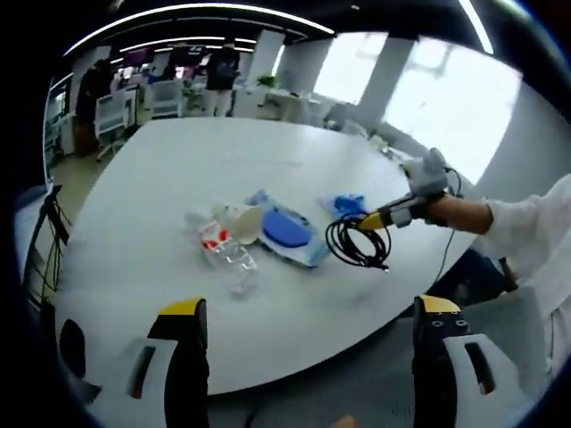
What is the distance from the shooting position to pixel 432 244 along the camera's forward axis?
1.789 feet

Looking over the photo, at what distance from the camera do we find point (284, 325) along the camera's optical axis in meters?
0.252

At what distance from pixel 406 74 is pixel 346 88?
135.2cm

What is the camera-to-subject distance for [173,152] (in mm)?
504

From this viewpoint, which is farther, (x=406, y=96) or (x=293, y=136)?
(x=406, y=96)

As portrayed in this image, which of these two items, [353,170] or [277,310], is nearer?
[277,310]

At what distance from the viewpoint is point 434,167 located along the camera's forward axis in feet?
0.811

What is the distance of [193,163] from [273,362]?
1.818 ft

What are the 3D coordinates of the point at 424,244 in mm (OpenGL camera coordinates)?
(392, -79, -528)

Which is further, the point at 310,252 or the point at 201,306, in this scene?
the point at 310,252

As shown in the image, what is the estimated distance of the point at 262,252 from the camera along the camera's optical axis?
34.1cm

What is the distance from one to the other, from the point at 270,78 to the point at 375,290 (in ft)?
12.349

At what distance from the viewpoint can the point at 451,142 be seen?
5.475 ft

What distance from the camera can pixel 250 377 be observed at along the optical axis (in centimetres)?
17.7

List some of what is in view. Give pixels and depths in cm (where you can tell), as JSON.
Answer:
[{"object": "white table", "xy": [178, 169], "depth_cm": 44.6}, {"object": "blue-and-white packet", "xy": [292, 232], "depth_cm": 38.9}, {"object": "blue tissue pack", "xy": [347, 203], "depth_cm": 52.0}, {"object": "paper cup", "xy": [243, 219], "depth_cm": 29.8}, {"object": "coiled black cable", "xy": [354, 242]}, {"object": "clear plastic bottle", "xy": [228, 253]}]

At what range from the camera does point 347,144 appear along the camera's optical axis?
3.645 feet

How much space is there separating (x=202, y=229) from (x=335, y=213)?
0.325m

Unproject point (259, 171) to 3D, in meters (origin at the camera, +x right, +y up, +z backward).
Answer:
(-0.138, 0.149, -0.551)
